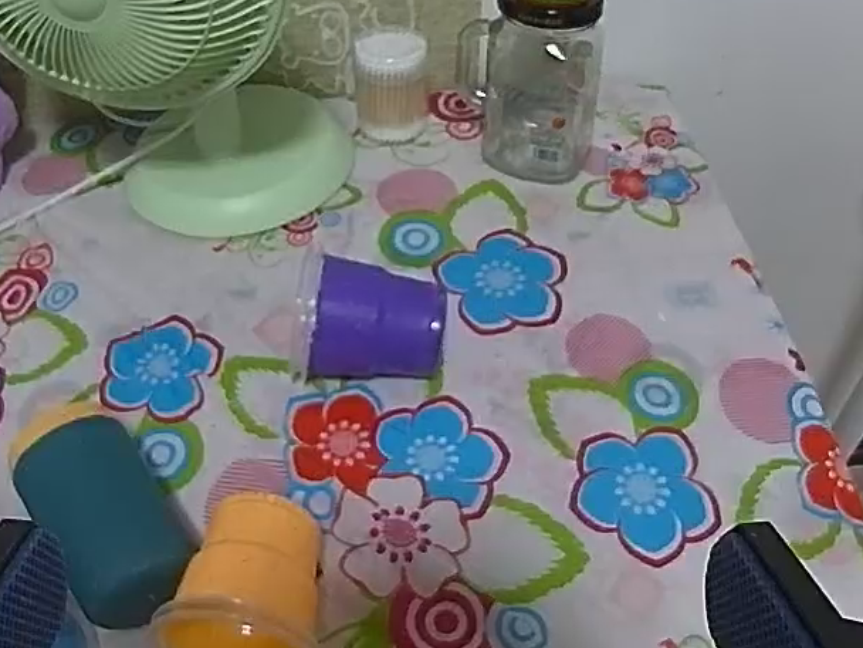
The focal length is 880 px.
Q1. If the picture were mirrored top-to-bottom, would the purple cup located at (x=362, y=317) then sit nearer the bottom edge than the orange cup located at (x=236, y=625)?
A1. Yes

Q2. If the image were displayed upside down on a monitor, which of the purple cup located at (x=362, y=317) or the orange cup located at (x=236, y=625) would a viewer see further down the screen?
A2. The purple cup

